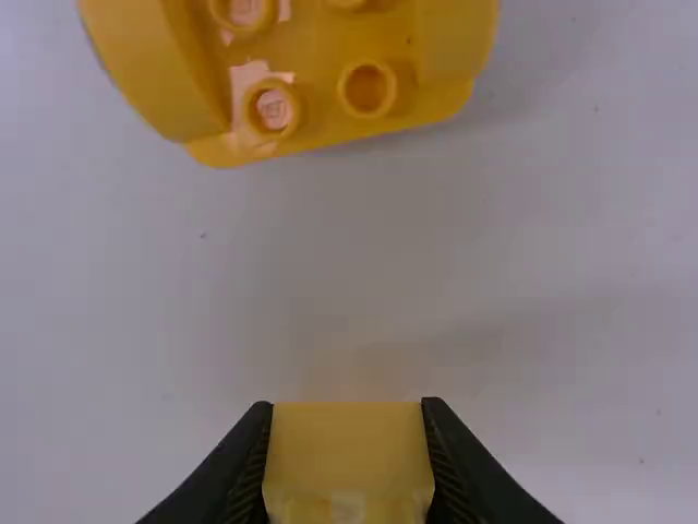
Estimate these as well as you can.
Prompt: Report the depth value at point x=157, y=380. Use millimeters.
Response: 123 mm

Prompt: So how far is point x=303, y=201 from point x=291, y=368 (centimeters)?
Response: 4.9 cm

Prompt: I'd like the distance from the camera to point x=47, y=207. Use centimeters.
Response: 10.0 cm

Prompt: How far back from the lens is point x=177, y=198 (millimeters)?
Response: 98 mm

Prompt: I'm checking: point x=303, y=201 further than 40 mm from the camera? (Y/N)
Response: Y

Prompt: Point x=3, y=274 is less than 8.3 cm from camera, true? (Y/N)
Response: N

